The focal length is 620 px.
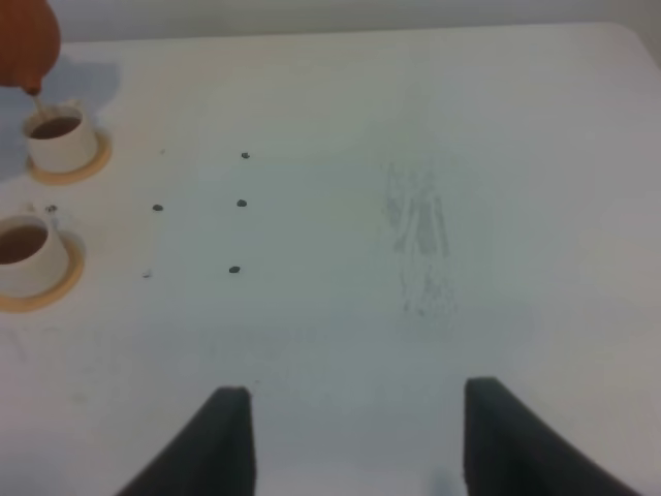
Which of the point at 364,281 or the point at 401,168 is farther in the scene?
the point at 401,168

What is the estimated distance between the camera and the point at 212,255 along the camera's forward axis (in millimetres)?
457

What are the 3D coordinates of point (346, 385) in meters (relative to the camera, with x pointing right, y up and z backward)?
(0.011, -0.082, -0.380)

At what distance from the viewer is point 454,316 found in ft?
1.351

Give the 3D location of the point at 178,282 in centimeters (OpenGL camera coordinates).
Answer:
(-10.6, -2.2, -44.2)

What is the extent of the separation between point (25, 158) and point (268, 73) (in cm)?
23.8

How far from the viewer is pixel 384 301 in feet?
1.387

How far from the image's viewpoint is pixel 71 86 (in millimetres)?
619

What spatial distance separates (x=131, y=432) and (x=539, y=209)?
32.8cm

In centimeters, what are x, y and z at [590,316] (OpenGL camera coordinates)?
(17.0, -4.2, -40.8)

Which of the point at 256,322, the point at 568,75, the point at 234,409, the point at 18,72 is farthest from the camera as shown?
the point at 568,75

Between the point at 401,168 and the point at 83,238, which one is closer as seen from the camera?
the point at 83,238

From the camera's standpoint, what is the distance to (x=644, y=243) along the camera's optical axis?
45.0cm

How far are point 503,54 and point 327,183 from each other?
0.257 meters

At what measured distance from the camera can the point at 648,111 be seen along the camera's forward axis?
55.6 centimetres

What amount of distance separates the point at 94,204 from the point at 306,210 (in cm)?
17.0

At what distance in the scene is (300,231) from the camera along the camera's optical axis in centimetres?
47.1

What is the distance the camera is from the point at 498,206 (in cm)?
48.1

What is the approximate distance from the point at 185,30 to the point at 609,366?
0.568m

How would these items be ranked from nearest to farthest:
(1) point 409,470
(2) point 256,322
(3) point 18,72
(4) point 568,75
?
1. (1) point 409,470
2. (2) point 256,322
3. (3) point 18,72
4. (4) point 568,75

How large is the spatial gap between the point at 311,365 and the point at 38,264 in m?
0.193

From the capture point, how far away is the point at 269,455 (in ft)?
1.154

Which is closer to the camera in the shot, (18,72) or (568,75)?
(18,72)
